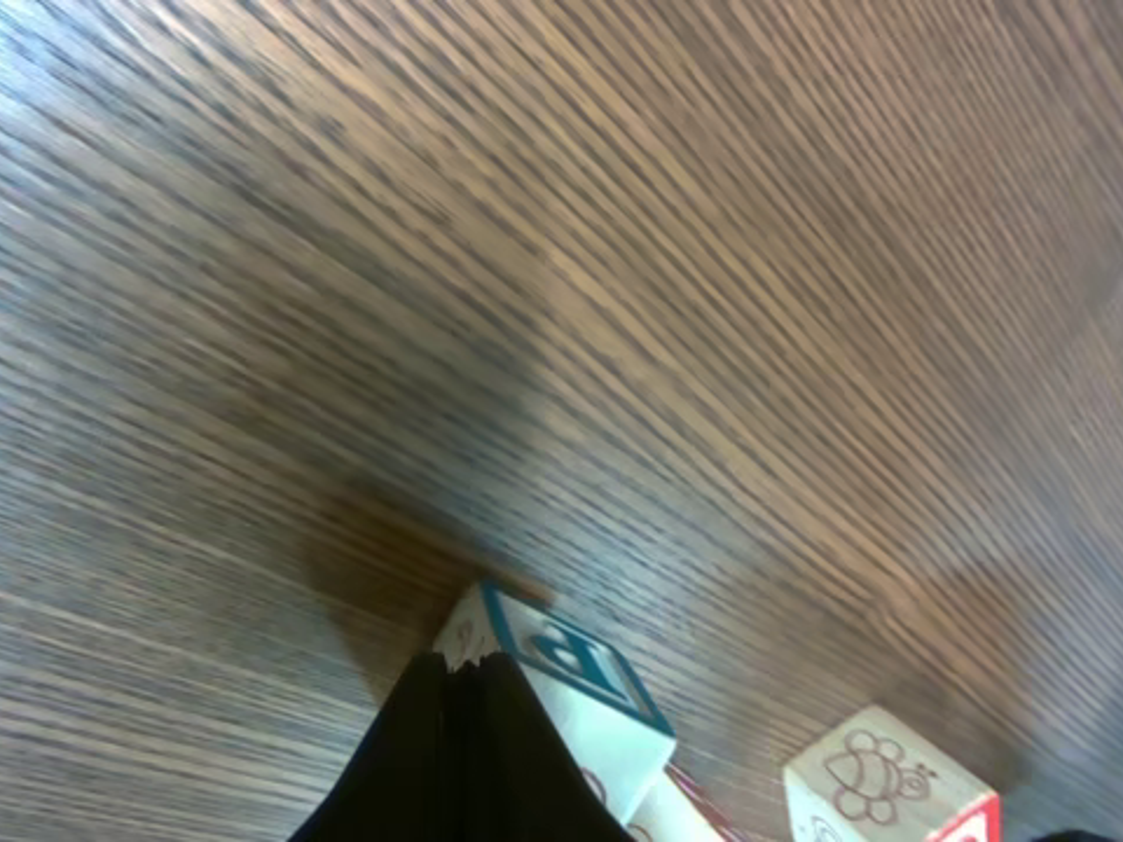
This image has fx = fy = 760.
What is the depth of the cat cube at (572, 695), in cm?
11.0
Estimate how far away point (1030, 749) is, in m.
0.22
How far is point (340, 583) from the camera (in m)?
0.12
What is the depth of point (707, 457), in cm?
13.8
